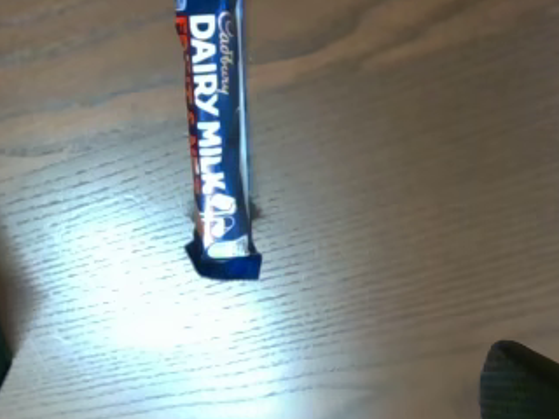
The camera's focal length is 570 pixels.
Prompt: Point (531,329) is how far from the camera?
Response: 31.9 cm

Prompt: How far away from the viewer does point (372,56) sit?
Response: 25.0 cm

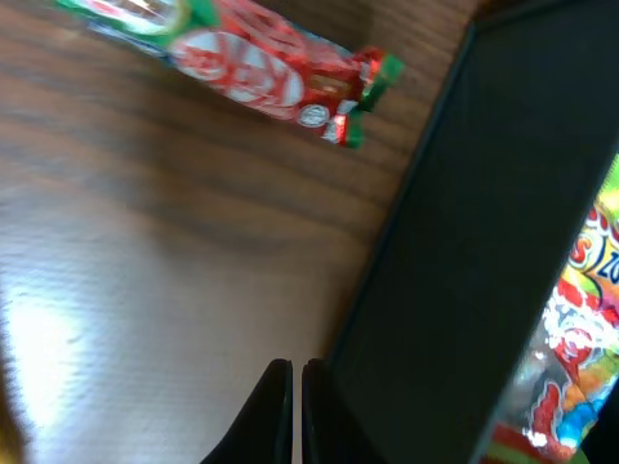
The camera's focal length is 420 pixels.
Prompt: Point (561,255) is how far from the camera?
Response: 11.4 cm

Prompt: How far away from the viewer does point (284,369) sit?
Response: 8.5 cm

